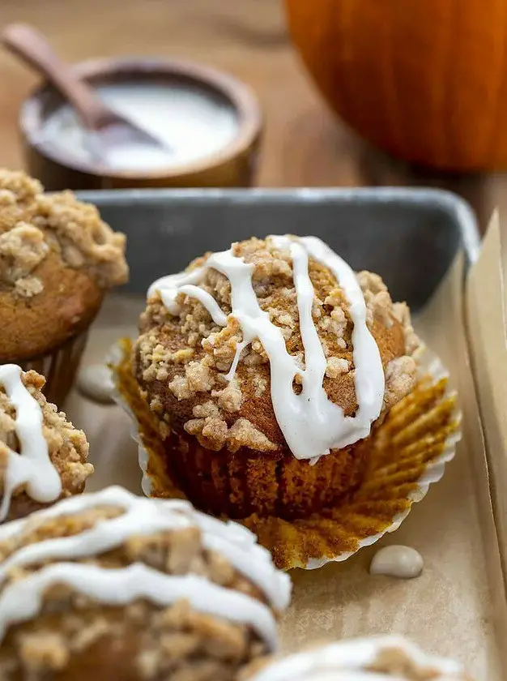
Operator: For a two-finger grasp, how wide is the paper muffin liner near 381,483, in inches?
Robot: About 3.3 inches.
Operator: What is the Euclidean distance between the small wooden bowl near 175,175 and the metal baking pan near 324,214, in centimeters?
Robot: Around 5.5 centimeters, point to point.
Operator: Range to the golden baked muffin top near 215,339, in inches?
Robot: Maybe 14.1 inches.
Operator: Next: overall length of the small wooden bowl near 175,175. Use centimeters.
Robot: That's around 8.3 centimeters.
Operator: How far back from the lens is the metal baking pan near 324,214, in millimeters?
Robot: Roughly 443 millimeters.
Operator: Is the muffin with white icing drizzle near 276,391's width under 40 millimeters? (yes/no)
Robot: no
